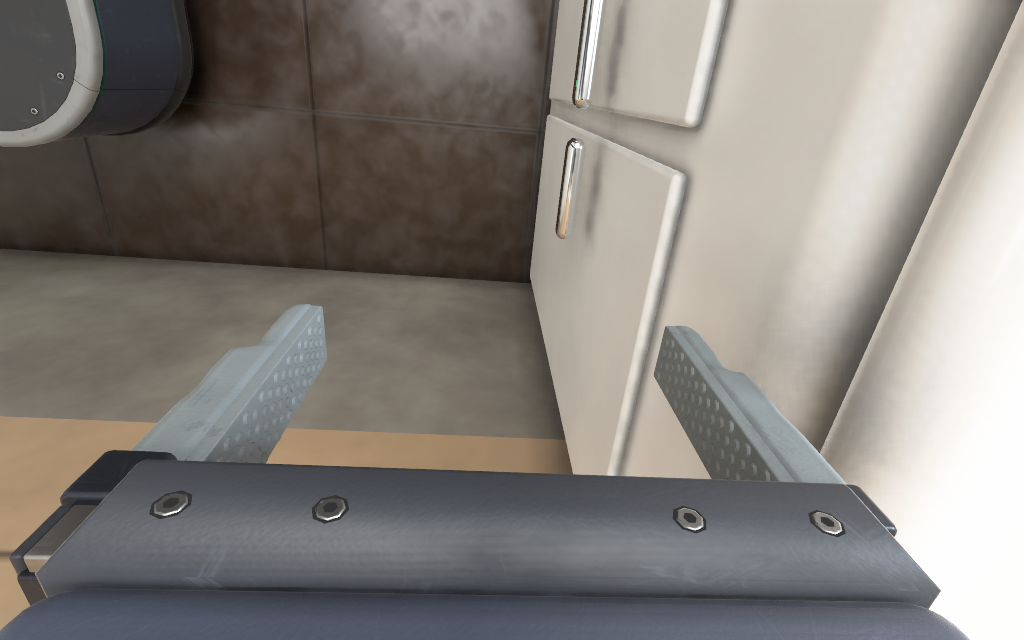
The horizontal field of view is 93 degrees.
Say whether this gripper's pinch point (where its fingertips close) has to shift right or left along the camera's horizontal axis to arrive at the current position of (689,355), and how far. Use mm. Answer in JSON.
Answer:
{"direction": "right", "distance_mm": 58}

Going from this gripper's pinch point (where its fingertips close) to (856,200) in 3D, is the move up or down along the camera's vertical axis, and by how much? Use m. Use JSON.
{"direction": "up", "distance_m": 0.040}

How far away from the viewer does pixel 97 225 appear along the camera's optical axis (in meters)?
0.836

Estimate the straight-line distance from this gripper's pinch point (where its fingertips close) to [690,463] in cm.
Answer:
11.2

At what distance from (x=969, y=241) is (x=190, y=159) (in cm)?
96.3

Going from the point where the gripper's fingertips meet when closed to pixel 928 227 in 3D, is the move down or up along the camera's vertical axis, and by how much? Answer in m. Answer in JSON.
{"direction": "up", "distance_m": 0.028}

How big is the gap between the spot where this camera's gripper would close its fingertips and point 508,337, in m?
0.545

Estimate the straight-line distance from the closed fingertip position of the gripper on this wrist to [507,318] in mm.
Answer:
604

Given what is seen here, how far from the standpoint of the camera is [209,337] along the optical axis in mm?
635

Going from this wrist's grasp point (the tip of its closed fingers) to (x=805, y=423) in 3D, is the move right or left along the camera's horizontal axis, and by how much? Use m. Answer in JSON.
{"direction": "right", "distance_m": 0.099}

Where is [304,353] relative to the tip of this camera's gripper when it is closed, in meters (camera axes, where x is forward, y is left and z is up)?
(-0.023, 0.054, -0.002)

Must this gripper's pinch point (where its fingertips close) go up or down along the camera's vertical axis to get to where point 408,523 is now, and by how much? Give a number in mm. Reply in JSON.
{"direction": "down", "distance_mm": 20}

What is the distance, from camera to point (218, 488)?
2.69 inches

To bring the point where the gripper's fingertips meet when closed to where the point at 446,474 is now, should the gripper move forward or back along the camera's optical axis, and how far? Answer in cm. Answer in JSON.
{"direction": "back", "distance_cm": 8.9}

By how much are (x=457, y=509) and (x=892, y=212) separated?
0.134 metres

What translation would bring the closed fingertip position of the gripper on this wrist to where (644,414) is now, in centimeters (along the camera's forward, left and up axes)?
(11.0, -7.9, -4.5)

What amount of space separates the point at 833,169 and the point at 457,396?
18.51 inches

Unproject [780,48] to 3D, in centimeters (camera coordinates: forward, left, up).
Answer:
(16.6, -9.1, 9.2)

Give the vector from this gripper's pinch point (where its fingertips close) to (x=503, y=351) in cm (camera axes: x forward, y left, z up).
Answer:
(50.6, 0.6, -3.6)

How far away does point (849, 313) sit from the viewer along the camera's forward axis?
0.462 feet
